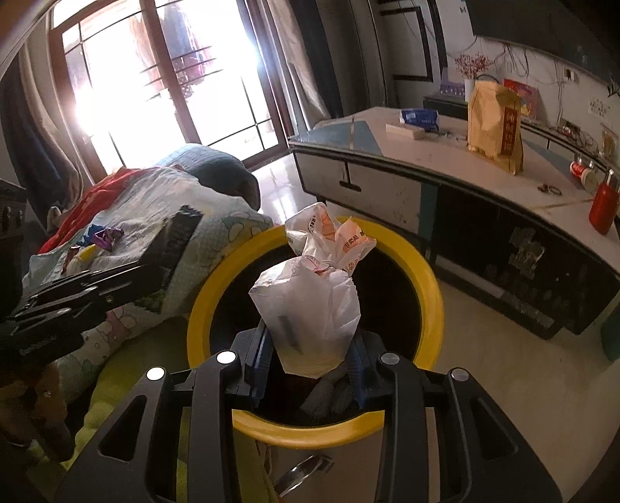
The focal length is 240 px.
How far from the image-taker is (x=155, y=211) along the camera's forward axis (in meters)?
0.38

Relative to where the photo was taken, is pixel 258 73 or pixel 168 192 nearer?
pixel 168 192

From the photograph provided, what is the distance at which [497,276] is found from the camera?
533mm

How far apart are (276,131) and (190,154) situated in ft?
3.96

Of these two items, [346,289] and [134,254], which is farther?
[134,254]

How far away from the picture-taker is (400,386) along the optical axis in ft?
0.20

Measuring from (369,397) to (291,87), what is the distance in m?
2.18

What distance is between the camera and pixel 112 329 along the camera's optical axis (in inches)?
8.04

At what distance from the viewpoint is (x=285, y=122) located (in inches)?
77.20

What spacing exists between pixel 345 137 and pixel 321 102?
3.957ft

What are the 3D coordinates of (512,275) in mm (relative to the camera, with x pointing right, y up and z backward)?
(574, -59, -483)

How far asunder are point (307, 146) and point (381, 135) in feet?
0.96

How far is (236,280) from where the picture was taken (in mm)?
304

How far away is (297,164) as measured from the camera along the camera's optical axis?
1006 millimetres

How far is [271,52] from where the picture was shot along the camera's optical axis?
146.8 centimetres

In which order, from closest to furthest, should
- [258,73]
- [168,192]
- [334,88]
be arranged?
[168,192]
[258,73]
[334,88]

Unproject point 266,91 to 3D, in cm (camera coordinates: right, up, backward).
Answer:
(-37.5, 145.7, -172.9)

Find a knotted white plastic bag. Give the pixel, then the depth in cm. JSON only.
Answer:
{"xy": [310, 306], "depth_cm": 9.1}
